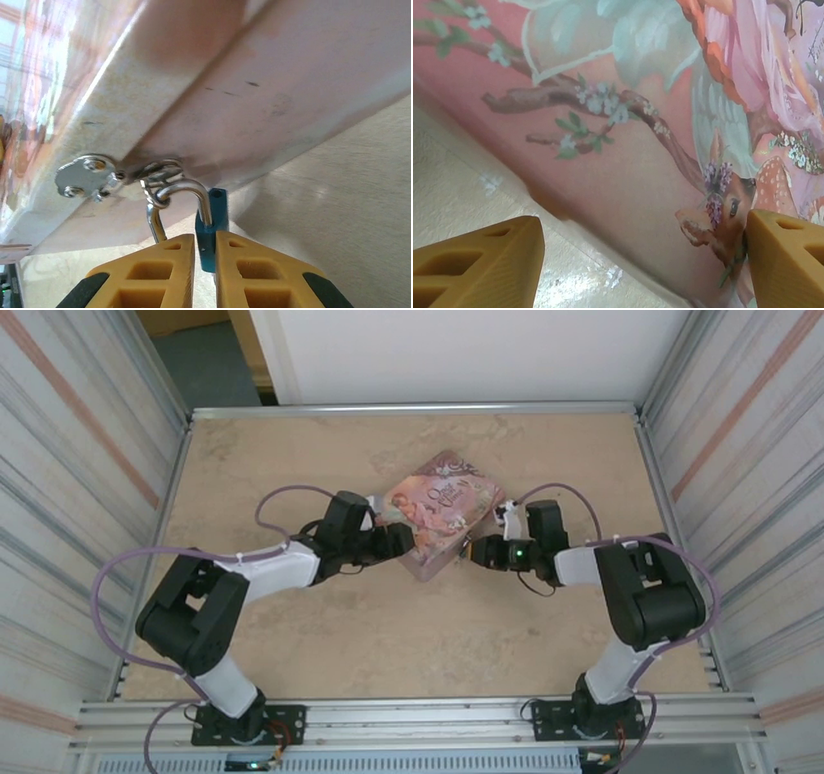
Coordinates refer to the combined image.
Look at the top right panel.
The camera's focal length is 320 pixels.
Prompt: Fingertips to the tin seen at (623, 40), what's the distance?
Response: I estimate 5.7 cm.

